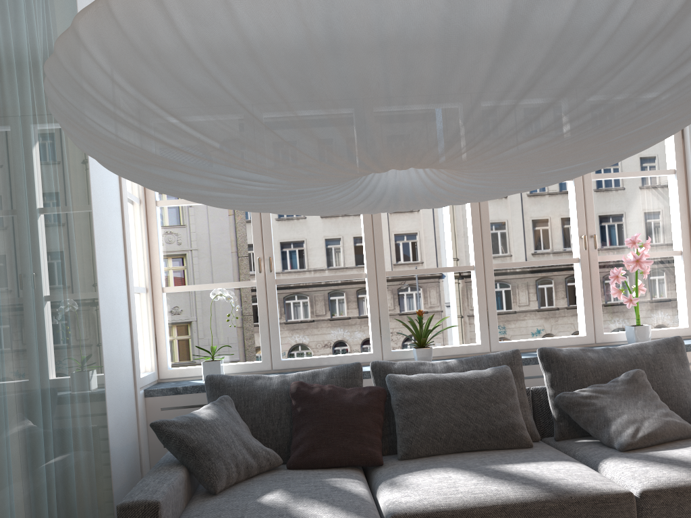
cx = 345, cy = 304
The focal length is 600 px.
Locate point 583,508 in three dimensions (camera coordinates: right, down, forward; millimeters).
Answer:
(892, 769, 2238)

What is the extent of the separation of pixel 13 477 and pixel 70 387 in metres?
0.53

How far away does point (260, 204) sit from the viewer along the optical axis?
4.75 ft

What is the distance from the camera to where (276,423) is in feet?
9.67

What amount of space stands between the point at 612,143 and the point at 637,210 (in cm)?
5268

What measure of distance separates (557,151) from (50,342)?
1.83 metres

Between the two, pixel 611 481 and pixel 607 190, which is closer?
pixel 611 481

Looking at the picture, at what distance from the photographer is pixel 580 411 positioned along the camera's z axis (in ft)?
9.63

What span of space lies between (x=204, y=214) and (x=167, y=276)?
7275 mm

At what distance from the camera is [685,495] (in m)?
2.27

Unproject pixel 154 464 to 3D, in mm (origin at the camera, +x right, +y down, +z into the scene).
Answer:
(-1062, 892, 3313)

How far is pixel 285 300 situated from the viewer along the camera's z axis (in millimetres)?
60229

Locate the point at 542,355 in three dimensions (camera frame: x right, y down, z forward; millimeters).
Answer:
(1059, 280, 3211)

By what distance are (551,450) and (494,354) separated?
1.96ft

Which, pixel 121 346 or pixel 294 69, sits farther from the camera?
pixel 121 346

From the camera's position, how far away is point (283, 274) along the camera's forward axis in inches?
2375

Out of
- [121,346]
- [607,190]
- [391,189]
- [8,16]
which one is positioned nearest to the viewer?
[391,189]

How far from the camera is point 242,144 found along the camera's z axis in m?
1.01

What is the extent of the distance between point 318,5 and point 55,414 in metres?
1.89

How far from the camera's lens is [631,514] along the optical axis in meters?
2.26

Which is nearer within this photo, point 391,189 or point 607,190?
point 391,189

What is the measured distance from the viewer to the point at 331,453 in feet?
9.11

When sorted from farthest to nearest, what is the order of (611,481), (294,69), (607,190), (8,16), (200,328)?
(200,328) > (607,190) > (611,481) > (8,16) > (294,69)
